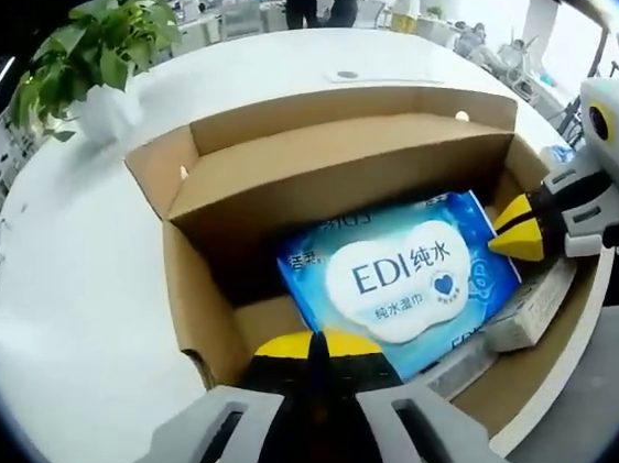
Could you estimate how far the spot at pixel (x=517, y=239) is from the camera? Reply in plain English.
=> It's about 115 millimetres away.
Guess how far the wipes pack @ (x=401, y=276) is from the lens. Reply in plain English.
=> Its depth is about 136 millimetres.
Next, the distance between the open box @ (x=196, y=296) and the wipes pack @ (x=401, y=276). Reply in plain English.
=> ~118 millimetres
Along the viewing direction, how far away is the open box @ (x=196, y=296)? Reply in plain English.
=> 97 millimetres.
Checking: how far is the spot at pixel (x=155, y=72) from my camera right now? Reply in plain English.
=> It's 531 millimetres away.
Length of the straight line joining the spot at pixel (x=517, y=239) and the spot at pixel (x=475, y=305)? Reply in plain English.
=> roughly 57 millimetres
